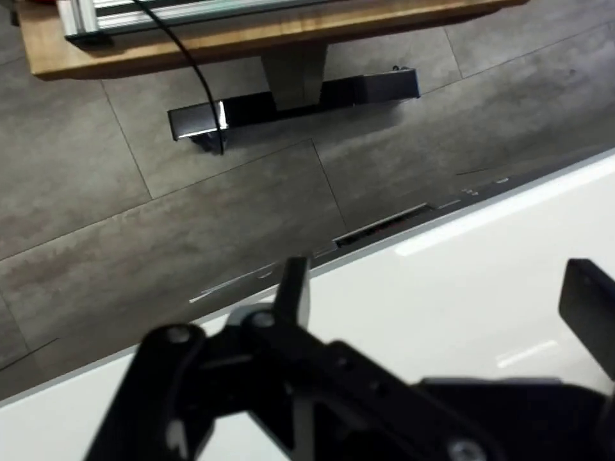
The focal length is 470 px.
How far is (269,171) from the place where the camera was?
135.0 centimetres

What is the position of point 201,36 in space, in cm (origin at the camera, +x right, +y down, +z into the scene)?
(-12.7, -23.4, 58.1)

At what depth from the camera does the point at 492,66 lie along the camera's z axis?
4.458 feet

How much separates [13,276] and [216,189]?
1.956 feet

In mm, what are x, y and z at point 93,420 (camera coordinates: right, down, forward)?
(-195, 176, 450)

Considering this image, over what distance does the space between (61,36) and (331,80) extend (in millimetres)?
795

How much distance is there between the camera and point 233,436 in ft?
1.483

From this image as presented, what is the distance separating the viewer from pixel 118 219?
1.354 meters

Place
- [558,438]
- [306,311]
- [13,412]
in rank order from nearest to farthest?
[558,438], [306,311], [13,412]

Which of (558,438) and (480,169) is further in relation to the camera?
(480,169)

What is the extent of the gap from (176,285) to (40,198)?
17.20 inches

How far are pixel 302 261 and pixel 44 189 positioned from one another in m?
1.403

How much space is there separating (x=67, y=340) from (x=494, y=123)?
1369mm

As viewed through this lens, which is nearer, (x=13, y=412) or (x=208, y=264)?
(x=13, y=412)

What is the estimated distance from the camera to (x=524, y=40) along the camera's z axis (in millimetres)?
1363

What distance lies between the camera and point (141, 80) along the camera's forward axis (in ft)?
4.400

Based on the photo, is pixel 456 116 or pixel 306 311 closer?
pixel 306 311

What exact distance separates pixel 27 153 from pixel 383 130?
98.1 centimetres

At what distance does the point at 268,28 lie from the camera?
1.922 ft

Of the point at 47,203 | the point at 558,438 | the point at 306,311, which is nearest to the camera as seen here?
the point at 558,438

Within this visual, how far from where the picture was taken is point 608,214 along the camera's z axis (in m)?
0.446

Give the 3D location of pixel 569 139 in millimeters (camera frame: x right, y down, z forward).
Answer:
(797, -276, 1369)

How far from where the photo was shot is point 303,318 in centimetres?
13.9
